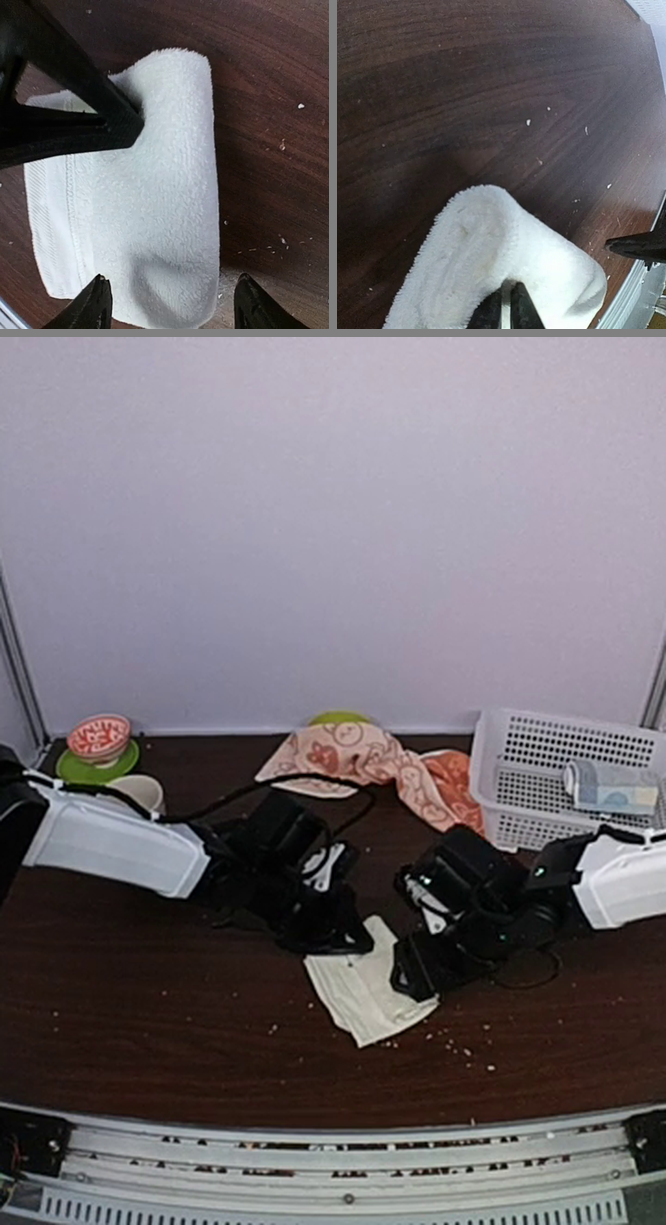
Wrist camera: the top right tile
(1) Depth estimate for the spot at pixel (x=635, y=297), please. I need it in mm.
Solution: 341 mm.
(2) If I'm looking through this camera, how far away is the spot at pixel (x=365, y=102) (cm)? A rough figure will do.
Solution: 8 cm.
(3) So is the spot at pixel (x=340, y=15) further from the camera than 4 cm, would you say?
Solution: Yep.
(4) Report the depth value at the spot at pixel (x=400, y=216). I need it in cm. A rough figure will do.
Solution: 9 cm.
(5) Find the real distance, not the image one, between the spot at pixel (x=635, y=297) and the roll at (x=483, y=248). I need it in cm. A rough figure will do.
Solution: 43 cm.
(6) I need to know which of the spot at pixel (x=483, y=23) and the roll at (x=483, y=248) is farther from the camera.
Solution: The spot at pixel (x=483, y=23).
